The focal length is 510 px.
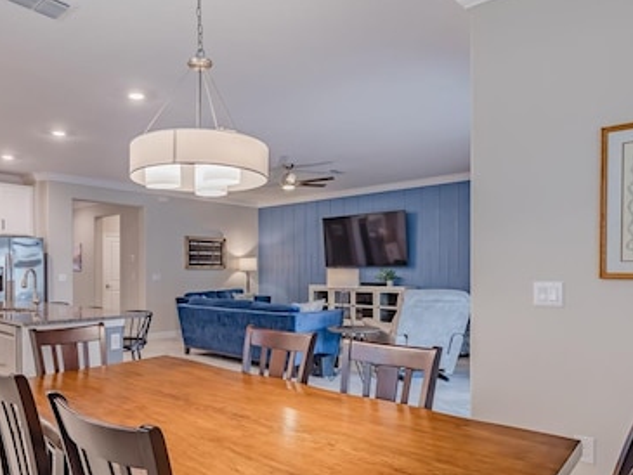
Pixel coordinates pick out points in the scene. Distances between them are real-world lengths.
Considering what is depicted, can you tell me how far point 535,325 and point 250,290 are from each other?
26.4 feet

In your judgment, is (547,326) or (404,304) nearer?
(547,326)

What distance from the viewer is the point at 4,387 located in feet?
4.38

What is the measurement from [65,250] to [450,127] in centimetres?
529

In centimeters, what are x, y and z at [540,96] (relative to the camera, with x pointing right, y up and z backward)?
(105, 67, -277)

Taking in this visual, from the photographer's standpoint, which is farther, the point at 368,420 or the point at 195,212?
the point at 195,212

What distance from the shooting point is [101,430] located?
966mm

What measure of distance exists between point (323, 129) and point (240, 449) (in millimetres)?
4267

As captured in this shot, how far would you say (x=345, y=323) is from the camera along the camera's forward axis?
7360 millimetres

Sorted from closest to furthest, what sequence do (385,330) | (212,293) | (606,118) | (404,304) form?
1. (606,118)
2. (404,304)
3. (385,330)
4. (212,293)

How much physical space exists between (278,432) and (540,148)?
1.96m

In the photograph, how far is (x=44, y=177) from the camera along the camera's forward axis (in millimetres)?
6857

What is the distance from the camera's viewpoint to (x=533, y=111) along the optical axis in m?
2.78

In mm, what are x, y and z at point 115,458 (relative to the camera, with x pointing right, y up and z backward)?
(-415, -457, -973)

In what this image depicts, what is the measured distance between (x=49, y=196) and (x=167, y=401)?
239 inches

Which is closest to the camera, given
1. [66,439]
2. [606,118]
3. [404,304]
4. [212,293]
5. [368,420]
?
[66,439]

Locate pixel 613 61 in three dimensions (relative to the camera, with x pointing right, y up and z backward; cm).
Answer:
(129, 77, -262)

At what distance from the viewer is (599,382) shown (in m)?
2.55

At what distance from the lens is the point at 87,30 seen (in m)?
2.96

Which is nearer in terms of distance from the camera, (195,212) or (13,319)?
(13,319)

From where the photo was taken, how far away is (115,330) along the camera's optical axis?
3.85 m

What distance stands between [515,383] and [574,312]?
45 cm

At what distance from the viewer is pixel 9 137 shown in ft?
16.7
